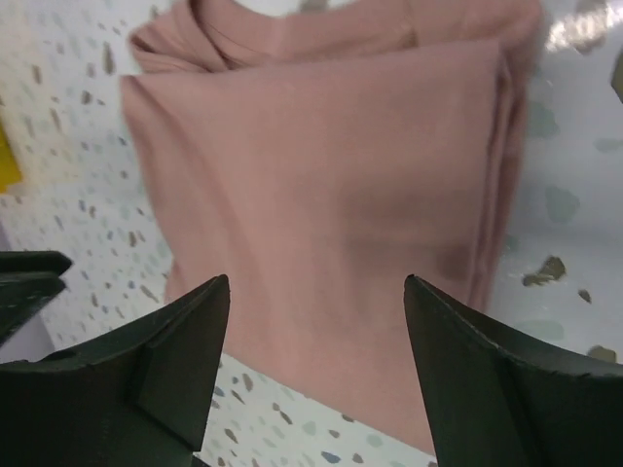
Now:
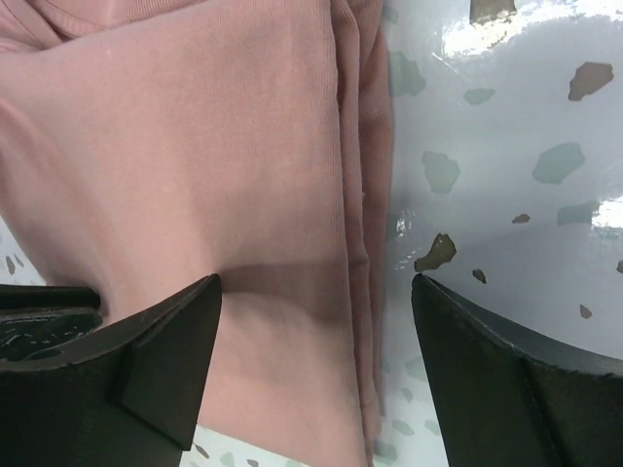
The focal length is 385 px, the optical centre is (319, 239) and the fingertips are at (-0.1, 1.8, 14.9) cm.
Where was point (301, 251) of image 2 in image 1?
[431, 262]
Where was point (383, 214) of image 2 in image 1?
[502, 235]
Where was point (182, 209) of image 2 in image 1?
[328, 215]
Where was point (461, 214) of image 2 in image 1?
[576, 241]
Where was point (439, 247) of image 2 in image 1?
[549, 268]
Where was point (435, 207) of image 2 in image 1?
[551, 233]
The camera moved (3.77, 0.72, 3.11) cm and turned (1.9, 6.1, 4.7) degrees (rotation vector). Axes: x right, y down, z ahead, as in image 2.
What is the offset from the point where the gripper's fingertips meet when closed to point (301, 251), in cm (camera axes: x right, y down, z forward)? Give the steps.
Same point in image 1: (431, 262)
Lens distortion: small
Corrected for the turn = (431, 262) rotated by (-1.9, -6.1, -4.7) degrees = (390, 267)
Parallax in x = 390 − 301 = 89 px
Pixels from centre = 390 − 319 = 71 px
Depth = (focal length × move right − pixels from centre × move ahead) / parallax = (385 × 3.77 − 71 × 3.11) / 89 = (1451.45 − 220.81) / 89 = 1230.64 / 89 = 13.8 cm
Right of the camera = (x − centre x) × depth / focal length = (301 − 319) × 13.8 / 385 = -0.6 cm
Down from the camera = (y − centre y) × depth / focal length = (251 − 239) × 13.8 / 385 = 0.4 cm
Offset = (right, down, depth) − fingertips = (-0.6, 0.4, 13.8) − (-0.1, 1.8, 14.9) = (-0.5, -1.4, -1.1) cm
Would the fingertips close on that exact spot? maybe
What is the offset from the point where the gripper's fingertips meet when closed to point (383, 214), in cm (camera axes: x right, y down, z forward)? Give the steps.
Same point in image 1: (502, 235)
Lens distortion: small
Corrected for the turn = (502, 235) rotated by (-1.9, -6.1, -4.7) degrees = (454, 235)
Parallax in x = 454 − 383 = 71 px
Pixels from centre = 454 − 319 = 135 px
Depth = (focal length × move right − pixels from centre × move ahead) / parallax = (385 × 3.77 − 135 × 3.11) / 71 = (1451.45 − 419.85) / 71 = 1031.6 / 71 = 14.5 cm
Right of the camera = (x − centre x) × depth / focal length = (383 − 319) × 14.5 / 385 = 2.4 cm
Down from the camera = (y − centre y) × depth / focal length = (214 − 239) × 14.5 / 385 = -0.9 cm
Offset = (right, down, depth) − fingertips = (2.4, -0.9, 14.5) − (-0.1, 1.8, 14.9) = (2.5, -2.7, -0.4) cm
Would the fingertips close on that exact spot? no
